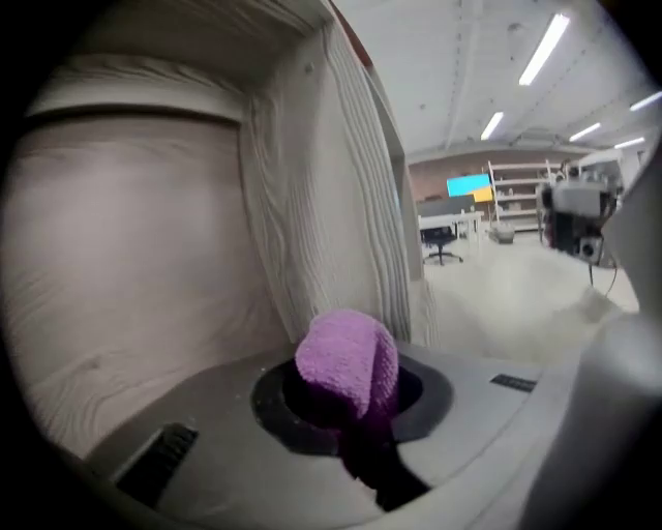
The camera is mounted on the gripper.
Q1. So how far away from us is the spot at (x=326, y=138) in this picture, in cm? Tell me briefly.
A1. From where the picture was taken, the spot at (x=326, y=138) is about 8.5 cm away.

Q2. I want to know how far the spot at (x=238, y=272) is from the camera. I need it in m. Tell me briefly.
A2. The z-distance from the camera to the spot at (x=238, y=272) is 0.129 m.

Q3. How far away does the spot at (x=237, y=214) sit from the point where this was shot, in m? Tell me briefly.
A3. The distance between the lens and the spot at (x=237, y=214) is 0.131 m.

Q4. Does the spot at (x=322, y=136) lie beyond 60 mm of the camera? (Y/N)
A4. Y

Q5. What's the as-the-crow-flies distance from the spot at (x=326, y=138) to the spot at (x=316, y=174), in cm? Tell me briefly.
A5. The distance of the spot at (x=326, y=138) from the spot at (x=316, y=174) is about 2.5 cm.

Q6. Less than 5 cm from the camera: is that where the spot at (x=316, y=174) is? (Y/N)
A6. N

